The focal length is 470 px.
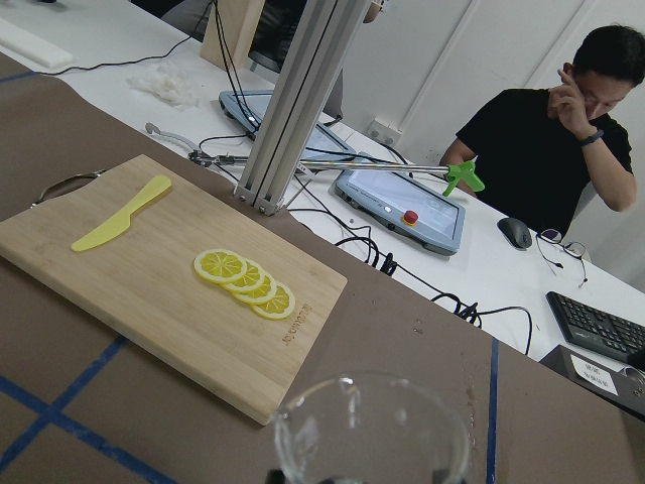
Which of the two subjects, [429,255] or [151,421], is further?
[429,255]

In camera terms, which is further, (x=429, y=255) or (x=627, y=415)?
(x=429, y=255)

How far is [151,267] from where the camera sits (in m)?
0.498

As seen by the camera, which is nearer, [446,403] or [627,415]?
[446,403]

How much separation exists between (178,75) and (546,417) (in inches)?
38.31

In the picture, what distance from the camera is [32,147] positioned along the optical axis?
586 mm

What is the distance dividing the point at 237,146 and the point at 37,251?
1.907 ft

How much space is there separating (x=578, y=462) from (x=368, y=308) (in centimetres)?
31.5

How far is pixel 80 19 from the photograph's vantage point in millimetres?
1135

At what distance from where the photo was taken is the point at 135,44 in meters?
1.153

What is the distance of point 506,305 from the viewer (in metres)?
0.959

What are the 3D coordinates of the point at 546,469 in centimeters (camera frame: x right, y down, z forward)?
(25.8, 26.5, 53.8)

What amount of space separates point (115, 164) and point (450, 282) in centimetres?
64.5

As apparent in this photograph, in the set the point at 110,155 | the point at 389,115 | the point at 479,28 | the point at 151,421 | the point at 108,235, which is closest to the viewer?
the point at 151,421

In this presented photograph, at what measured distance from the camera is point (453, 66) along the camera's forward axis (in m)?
2.281

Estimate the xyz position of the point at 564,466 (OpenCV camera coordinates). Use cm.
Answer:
(28.7, 26.9, 55.3)

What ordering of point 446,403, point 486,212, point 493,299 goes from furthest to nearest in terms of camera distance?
point 486,212 > point 493,299 > point 446,403

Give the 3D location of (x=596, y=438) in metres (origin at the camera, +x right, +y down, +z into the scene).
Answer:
(0.359, 0.261, 0.612)

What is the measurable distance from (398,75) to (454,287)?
1.734m

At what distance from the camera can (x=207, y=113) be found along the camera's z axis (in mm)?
1045

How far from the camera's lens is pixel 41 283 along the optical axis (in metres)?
0.451

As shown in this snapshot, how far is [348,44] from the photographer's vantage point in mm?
525

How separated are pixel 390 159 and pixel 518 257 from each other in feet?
1.335
